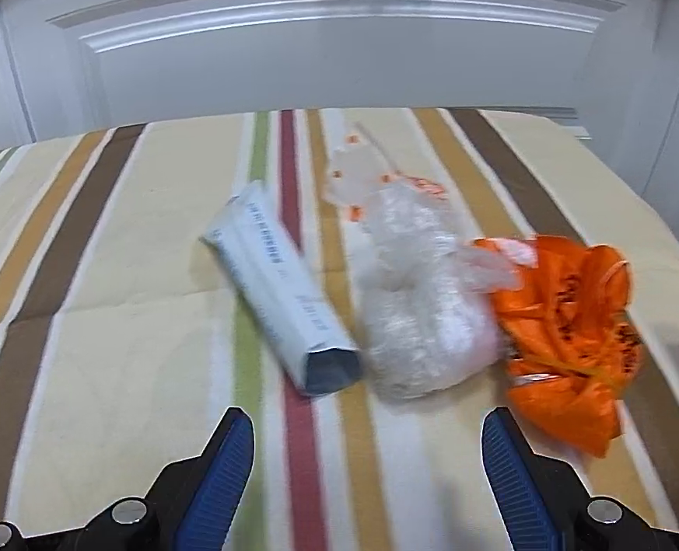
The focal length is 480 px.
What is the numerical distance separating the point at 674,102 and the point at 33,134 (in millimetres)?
814

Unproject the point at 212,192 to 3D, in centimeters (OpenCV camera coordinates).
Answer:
(-7.9, -5.2, 29.0)

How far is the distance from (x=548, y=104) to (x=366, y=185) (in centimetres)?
44.4

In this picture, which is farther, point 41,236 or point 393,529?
point 41,236

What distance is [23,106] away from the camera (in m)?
0.414

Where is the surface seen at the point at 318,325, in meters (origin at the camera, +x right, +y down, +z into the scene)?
(-0.008, 0.018, 0.178)

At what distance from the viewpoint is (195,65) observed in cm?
44.3

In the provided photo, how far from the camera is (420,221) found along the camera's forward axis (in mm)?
178

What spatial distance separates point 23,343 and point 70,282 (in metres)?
0.045

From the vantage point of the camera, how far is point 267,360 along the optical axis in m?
0.195

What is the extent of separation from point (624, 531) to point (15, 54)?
0.566 meters

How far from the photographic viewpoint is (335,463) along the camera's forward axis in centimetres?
16.0

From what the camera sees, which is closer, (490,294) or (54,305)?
(490,294)

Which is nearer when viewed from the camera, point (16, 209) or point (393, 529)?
point (393, 529)

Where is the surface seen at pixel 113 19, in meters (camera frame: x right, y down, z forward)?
(-0.225, -0.253, 0.386)

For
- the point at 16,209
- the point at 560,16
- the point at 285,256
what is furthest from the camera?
the point at 560,16

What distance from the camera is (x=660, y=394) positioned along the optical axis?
17.3cm

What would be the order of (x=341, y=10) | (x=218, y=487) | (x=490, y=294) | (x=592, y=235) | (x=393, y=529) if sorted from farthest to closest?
1. (x=341, y=10)
2. (x=592, y=235)
3. (x=490, y=294)
4. (x=393, y=529)
5. (x=218, y=487)

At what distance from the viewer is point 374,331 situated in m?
0.176

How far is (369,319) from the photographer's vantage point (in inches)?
7.19

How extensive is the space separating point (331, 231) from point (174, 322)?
0.317 ft

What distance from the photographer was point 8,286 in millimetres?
231

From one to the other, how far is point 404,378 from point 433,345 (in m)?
0.016
